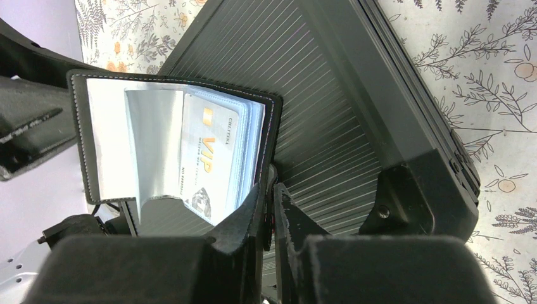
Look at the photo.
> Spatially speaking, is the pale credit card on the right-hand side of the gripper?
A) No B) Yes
A) No
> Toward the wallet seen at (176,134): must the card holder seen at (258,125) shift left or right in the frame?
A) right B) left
B) left
